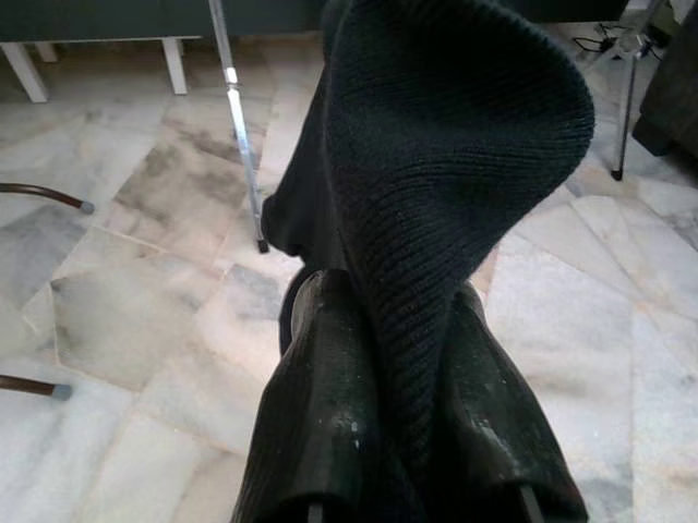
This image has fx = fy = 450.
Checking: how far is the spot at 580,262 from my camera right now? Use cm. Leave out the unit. 110.3
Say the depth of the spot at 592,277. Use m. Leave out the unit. 1.075
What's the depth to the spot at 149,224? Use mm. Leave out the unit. 1042
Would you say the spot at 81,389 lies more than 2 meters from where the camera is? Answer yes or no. no
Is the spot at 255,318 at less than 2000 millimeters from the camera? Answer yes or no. yes
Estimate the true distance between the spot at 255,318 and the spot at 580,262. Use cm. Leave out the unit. 79.8
